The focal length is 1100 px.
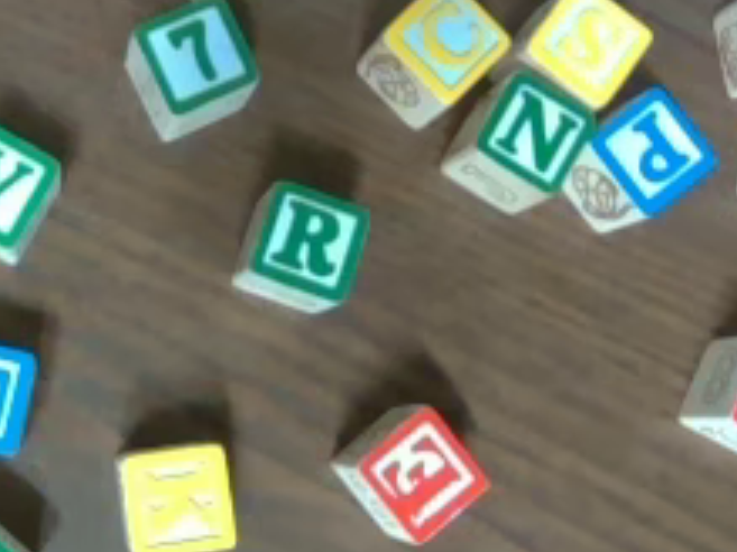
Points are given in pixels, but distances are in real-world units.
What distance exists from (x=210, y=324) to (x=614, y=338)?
132mm

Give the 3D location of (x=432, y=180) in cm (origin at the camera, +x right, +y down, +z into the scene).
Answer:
(1.9, -3.1, 37.3)

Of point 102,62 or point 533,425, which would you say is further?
point 533,425

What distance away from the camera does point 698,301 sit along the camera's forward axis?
39.3 cm

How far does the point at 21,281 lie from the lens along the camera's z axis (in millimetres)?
331

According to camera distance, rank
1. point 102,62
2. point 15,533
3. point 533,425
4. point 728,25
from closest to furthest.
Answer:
1. point 15,533
2. point 102,62
3. point 533,425
4. point 728,25

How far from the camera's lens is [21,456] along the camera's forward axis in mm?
324

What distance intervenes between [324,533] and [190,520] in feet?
0.182

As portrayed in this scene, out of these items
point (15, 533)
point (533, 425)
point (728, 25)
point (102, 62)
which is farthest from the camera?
point (728, 25)

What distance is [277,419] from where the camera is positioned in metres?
0.348

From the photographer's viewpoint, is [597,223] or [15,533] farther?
[597,223]

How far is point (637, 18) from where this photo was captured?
1.314ft

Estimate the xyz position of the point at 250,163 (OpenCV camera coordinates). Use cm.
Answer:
(-3.9, -3.6, 35.7)

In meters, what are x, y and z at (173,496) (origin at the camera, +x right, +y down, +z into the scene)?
(-0.055, 0.063, 0.306)

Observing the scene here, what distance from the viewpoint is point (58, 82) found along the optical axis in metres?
0.343

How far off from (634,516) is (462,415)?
65 mm

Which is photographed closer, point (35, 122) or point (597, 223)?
point (35, 122)

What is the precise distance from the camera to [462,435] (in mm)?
364

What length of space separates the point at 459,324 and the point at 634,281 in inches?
2.40

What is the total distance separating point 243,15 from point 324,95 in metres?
0.037

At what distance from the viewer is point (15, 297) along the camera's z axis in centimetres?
33.0

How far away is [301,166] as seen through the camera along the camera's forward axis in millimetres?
361
